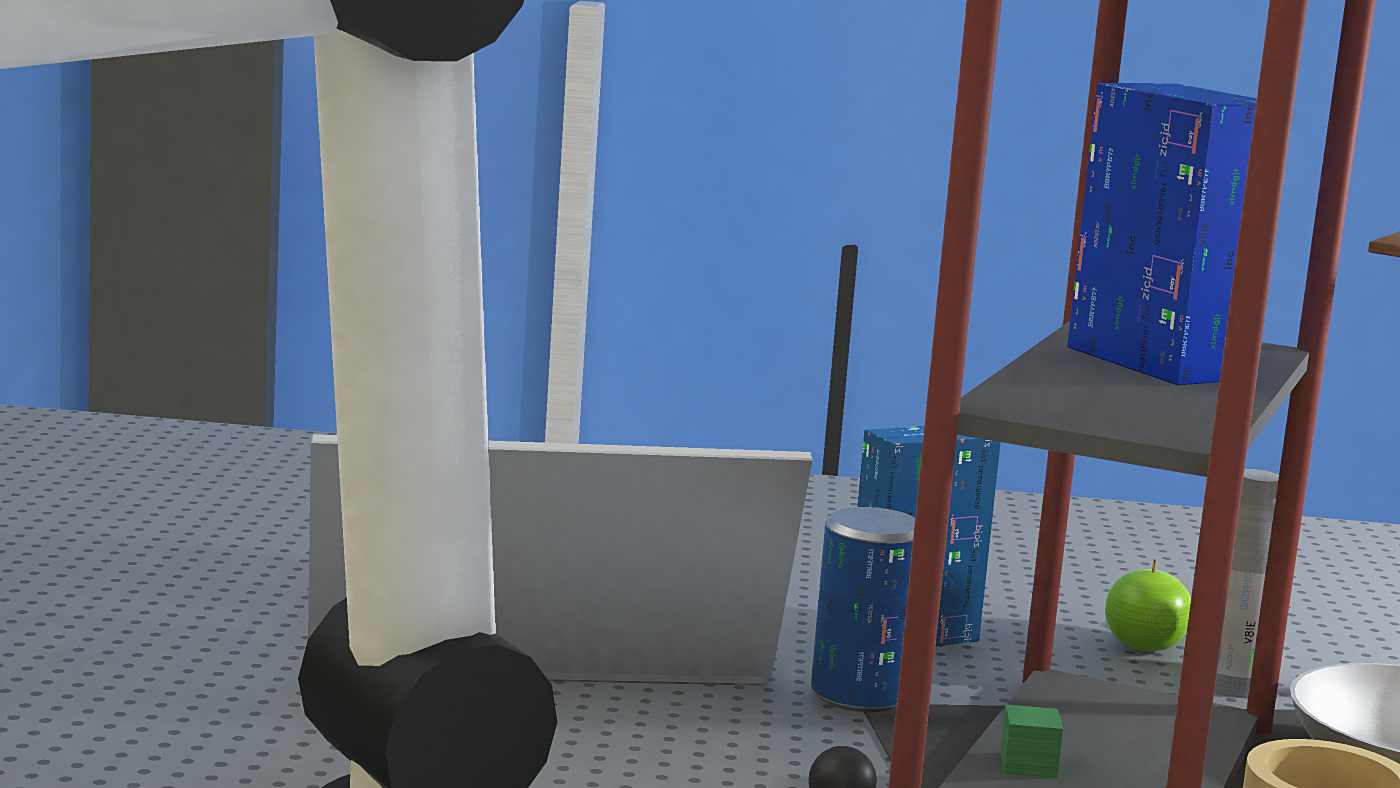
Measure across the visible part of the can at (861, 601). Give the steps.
Real span ≈ 13.3 cm
Edge pixels: (851, 710), (871, 507)
Span in the image = √((871 − 851)² + (710 − 507)²) = 204 px
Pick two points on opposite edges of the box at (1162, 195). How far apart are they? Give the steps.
Real span ≈ 17.0 cm
Edge pixels: (1140, 372), (1177, 84)
Span in the image = √((1177 − 1140)² + (372 − 84)²) = 290 px
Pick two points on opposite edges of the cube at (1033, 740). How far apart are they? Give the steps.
Real span ≈ 3.5 cm
Edge pixels: (1002, 738), (1060, 743)
Span in the image = √((1060 − 1002)² + (743 − 738)²) = 58 px
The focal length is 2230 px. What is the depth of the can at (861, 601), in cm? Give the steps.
Depth = focal length × real span / span in the image = 2230 × 13.3 / 204 = 145.4 cm
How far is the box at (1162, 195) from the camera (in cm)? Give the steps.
Depth = focal length × real span / span in the image = 2230 × 17.0 / 290 = 130.7 cm
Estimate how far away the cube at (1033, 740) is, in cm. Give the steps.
Depth = focal length × real span / span in the image = 2230 × 3.5 / 58 = 134.6 cm
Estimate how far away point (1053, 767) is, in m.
1.34
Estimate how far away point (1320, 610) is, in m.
1.73
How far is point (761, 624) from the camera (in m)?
1.46
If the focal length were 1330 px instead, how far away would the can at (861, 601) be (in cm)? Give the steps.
Depth = focal length × real span / span in the image = 1330 × 13.3 / 204 = 86.7 cm
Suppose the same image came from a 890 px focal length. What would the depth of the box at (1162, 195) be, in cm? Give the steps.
Depth = focal length × real span / span in the image = 890 × 17.0 / 290 = 52.2 cm
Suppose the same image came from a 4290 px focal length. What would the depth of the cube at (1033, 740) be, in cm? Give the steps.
Depth = focal length × real span / span in the image = 4290 × 3.5 / 58 = 258.9 cm
